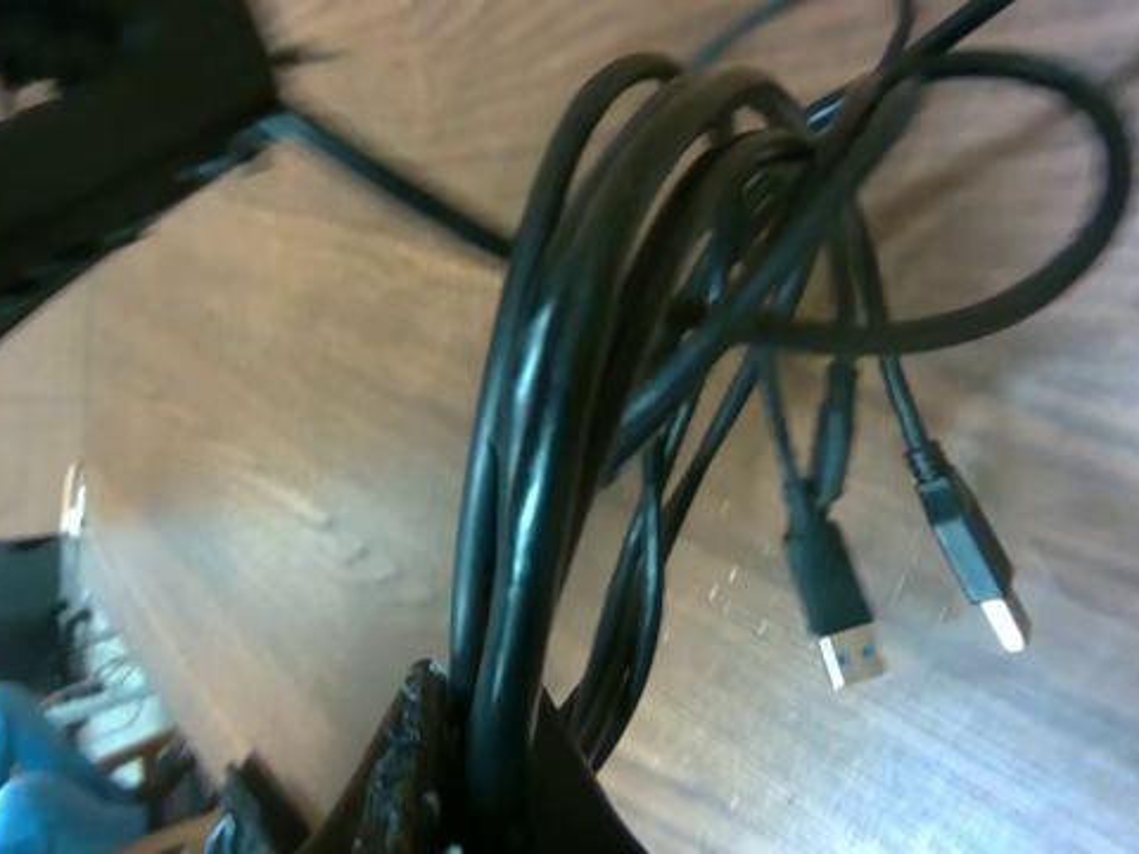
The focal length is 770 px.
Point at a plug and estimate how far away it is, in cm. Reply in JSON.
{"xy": [981, 568], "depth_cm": 20.1}
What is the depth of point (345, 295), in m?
0.427
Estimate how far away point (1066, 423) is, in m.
0.193
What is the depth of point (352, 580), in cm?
43.4
